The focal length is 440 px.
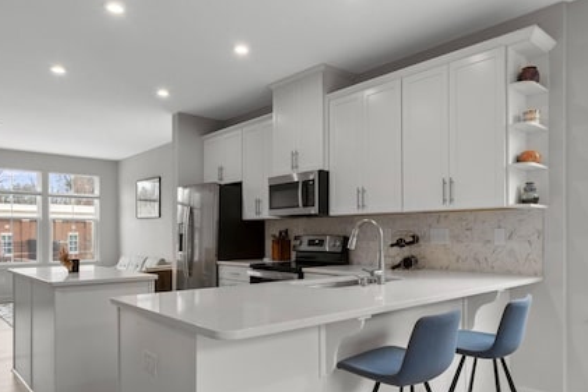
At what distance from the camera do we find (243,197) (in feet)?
16.5

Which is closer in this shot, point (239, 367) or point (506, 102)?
point (239, 367)

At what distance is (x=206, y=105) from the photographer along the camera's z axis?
5.31 meters

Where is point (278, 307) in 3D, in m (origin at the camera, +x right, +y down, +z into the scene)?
(-0.06, 0.44, 1.72)

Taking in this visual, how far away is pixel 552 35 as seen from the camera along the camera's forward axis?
2812 millimetres

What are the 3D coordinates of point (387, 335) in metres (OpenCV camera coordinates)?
(0.46, 0.69, 2.09)

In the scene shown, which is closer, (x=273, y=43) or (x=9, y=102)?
(x=273, y=43)

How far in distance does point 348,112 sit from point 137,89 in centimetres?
232

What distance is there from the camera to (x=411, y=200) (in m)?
3.23

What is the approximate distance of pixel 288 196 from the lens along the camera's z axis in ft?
13.8

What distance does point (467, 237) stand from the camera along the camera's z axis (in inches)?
125

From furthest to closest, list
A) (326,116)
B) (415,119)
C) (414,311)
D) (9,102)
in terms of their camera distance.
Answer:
1. (9,102)
2. (326,116)
3. (415,119)
4. (414,311)

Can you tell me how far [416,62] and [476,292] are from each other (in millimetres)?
2165

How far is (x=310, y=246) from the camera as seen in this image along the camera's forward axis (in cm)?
430

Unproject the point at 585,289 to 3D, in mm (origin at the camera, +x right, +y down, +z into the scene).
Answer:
(1844, 590, 2586)

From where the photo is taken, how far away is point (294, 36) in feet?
11.3

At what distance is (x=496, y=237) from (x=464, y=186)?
489 millimetres

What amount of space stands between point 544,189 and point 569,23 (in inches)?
42.6

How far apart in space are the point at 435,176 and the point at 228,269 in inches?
95.4

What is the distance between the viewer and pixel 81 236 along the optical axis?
8941mm

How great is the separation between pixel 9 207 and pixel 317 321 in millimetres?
8392

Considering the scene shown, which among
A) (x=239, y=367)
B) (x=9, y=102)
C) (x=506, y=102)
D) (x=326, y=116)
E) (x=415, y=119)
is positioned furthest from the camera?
(x=9, y=102)

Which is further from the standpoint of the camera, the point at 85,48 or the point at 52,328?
the point at 85,48
